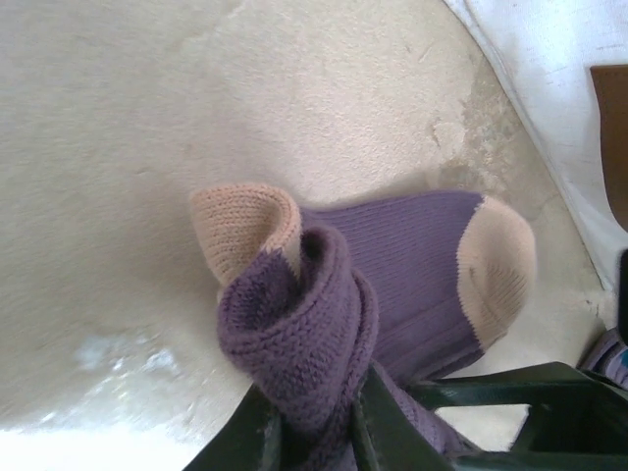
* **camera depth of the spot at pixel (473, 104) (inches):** 7.4
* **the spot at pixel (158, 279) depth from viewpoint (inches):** 4.4
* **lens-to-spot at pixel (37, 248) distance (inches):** 3.7
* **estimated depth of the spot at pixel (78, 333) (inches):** 4.0
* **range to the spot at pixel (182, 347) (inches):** 4.6
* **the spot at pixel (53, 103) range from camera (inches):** 3.6
